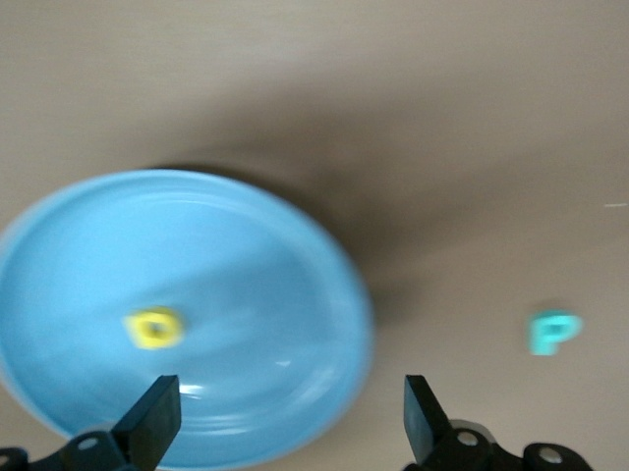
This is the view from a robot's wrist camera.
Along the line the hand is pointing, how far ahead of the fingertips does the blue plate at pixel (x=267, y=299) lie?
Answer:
Around 54 mm
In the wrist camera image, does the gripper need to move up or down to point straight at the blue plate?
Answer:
Up
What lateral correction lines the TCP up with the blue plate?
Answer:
Left 18 mm
